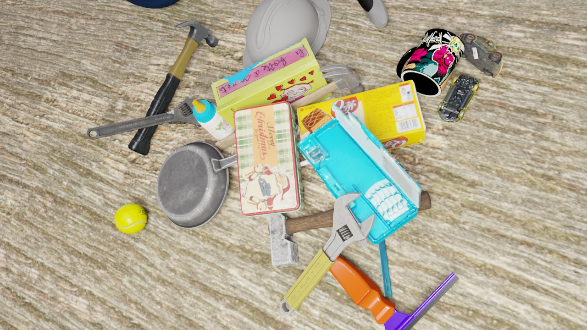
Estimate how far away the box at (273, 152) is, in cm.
78.1
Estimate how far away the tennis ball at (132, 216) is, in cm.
89.3
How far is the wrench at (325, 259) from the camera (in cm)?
70.7
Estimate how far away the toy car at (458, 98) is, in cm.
79.2
